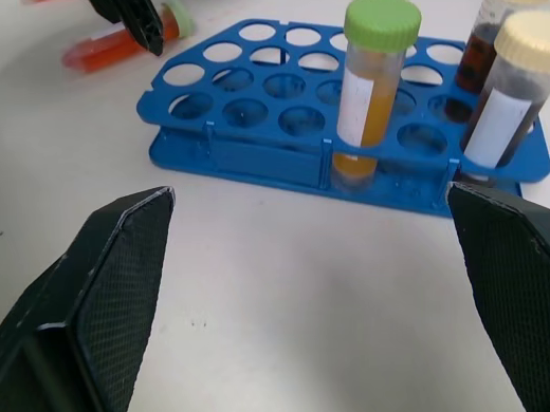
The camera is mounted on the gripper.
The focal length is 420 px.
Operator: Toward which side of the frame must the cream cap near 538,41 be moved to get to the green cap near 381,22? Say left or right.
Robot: left
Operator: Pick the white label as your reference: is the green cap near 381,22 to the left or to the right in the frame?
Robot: left
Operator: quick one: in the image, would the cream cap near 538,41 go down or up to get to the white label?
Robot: down
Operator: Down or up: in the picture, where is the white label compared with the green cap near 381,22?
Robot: down
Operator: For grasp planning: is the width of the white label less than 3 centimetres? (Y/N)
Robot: Y
